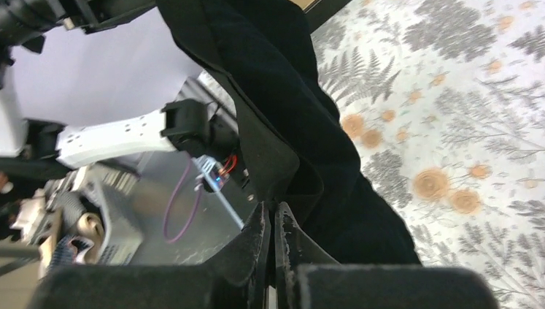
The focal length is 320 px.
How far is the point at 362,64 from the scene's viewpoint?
502 millimetres

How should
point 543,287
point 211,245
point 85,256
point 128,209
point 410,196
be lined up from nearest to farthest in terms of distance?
point 543,287 → point 410,196 → point 211,245 → point 85,256 → point 128,209

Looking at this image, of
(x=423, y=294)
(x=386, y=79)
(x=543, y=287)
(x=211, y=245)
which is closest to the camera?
(x=423, y=294)

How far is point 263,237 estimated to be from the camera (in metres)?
0.095

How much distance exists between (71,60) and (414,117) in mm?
679

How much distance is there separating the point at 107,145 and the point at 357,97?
0.417 metres

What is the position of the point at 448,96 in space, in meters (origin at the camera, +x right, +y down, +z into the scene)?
(0.227, -0.075, 0.405)

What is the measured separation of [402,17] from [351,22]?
0.090m

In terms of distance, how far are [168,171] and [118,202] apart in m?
0.149

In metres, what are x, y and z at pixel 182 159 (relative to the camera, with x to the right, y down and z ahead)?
(-0.211, 0.013, 0.744)

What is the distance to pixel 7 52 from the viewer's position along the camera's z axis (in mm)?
352

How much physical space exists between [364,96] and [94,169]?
2.264 ft

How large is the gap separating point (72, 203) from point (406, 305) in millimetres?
825

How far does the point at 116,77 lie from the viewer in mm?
740

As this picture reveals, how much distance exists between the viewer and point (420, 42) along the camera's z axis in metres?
0.451

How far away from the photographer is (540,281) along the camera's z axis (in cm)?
29.7

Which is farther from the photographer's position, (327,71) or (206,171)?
(206,171)

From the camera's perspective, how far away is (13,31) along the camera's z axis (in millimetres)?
319

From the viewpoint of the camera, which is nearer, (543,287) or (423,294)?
(423,294)

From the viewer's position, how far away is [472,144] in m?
0.371

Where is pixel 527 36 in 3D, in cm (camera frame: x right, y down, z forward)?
(29.8, -13.7, 36.8)

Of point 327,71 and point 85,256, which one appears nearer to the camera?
point 327,71

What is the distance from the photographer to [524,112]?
0.347 meters
